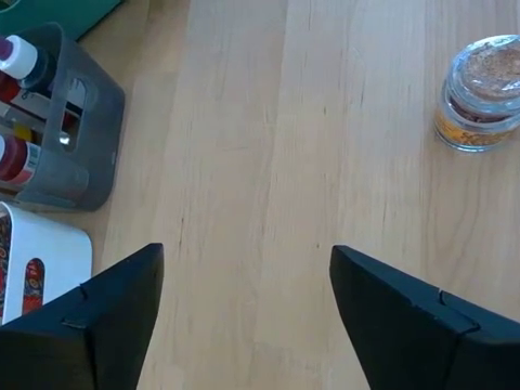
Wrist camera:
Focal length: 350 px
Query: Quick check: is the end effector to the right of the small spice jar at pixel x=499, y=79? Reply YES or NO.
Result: NO.
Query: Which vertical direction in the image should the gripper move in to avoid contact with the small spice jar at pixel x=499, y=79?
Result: Down.
